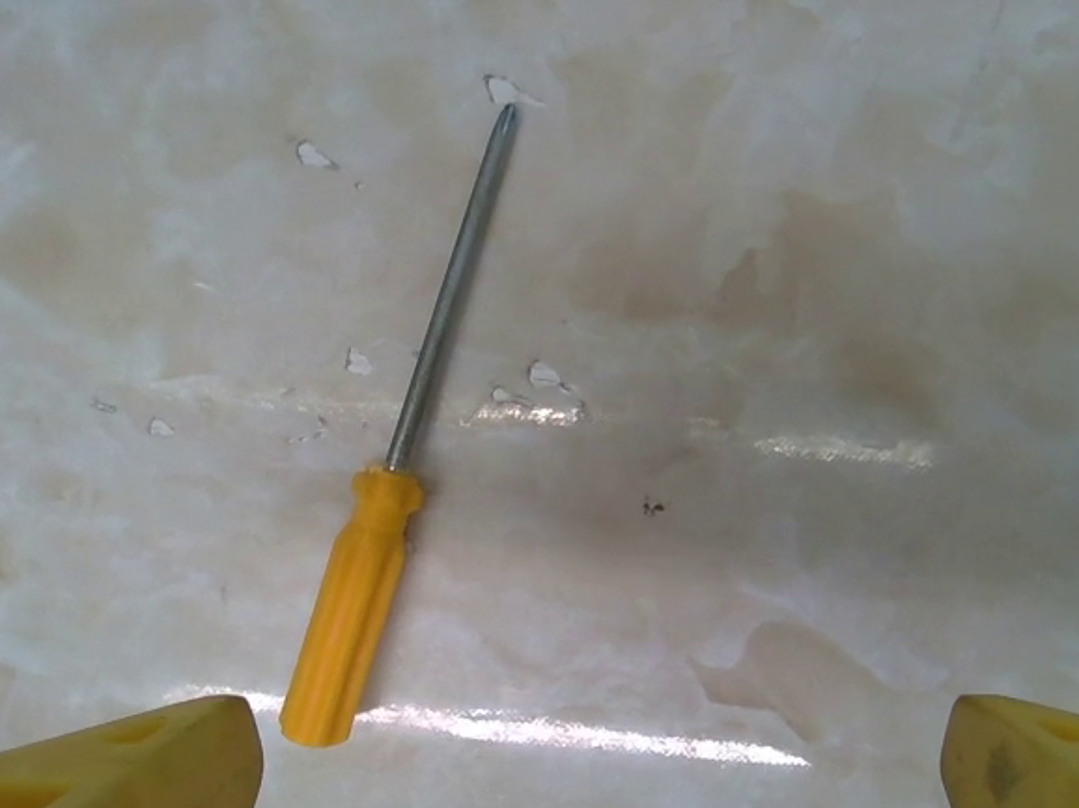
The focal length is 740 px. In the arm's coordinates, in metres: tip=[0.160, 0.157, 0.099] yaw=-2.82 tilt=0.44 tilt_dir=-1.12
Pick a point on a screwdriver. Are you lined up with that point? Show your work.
Screwdriver: pixel (355, 598)
Going straight down, the gripper lands at: (621, 590)
Offset right in the image ≈ -0.063 m
Offset up in the image ≈ 0.002 m
Image right, in the arm's axes = (cos(yaw), sin(yaw)) = (cos(-2.82), sin(-2.82)) = (-0.949, -0.316)
Image up, in the arm's axes = (-sin(yaw), cos(yaw)) = (0.316, -0.949)
Move = offset right · image right + offset up · image up = -0.063 · (-0.949, -0.316) + 0.002 · (0.316, -0.949) = (0.060, 0.018) m
Target = tip + move = (0.160, 0.157) + (0.060, 0.018) = (0.220, 0.175) m
Distance to move = √(0.060² + 0.018²) = 0.063 m
Lined up (within 0.02 m)? 0.063 ≥ 0.02, so no
